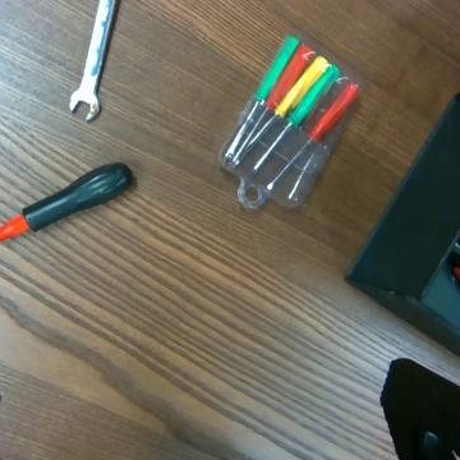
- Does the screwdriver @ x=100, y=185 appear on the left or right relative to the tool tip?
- left
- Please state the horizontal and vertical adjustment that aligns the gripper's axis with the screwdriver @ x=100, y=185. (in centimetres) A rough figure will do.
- left 6 centimetres, down 2 centimetres
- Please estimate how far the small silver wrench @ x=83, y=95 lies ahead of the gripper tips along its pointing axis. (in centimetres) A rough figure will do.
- 22 centimetres
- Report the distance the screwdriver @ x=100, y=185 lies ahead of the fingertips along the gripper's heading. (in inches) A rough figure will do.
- 7 inches
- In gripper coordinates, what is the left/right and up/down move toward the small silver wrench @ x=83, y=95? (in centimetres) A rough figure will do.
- left 8 centimetres, up 3 centimetres
